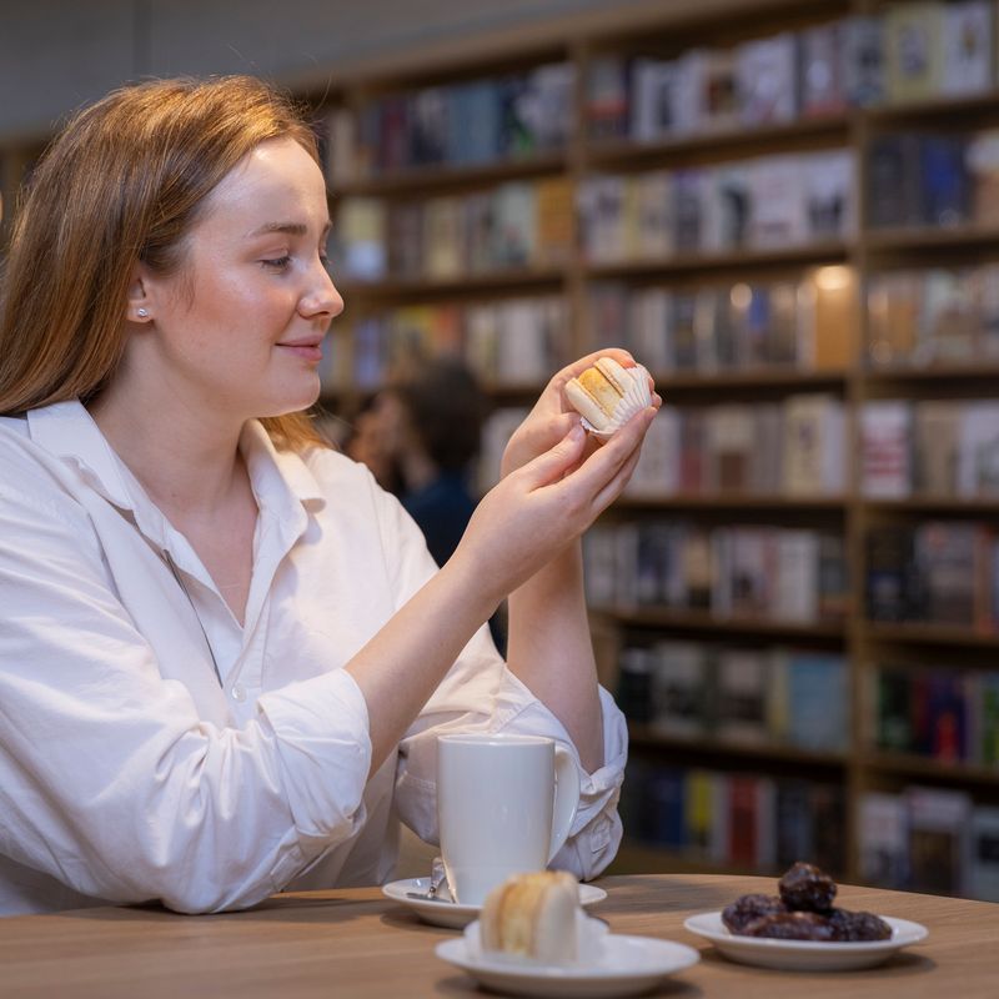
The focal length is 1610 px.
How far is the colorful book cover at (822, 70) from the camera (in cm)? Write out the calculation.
Opposite edges: (814, 27), (823, 115)
Actual size ≈ 23.6 cm
Size in the image = √((823 - 814)² + (115 - 27)²) = 88 px
Distance = focal length × actual size / size in the image = 1610 × 23.6 / 88 = 431.8 cm
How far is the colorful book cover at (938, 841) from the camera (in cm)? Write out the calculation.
Opposite edges: (939, 789), (931, 892)
Actual size ≈ 26.0 cm
Size in the image = √((939 - 931)² + (892 - 789)²) = 103 px
Distance = focal length × actual size / size in the image = 1610 × 26.0 / 103 = 406.4 cm
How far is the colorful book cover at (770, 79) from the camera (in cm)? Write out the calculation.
Opposite edges: (767, 38), (766, 123)
Actual size ≈ 23.4 cm
Size in the image = √((767 - 766)² + (123 - 38)²) = 85 px
Distance = focal length × actual size / size in the image = 1610 × 23.4 / 85 = 443.2 cm
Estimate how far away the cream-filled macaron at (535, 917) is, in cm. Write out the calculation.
Opposite edges: (478, 919), (579, 919)
Actual size ≈ 6.0 cm
Size in the image = 579 - 478 = 101 px
Distance = focal length × actual size / size in the image = 1610 × 6.0 / 101 = 95.6 cm
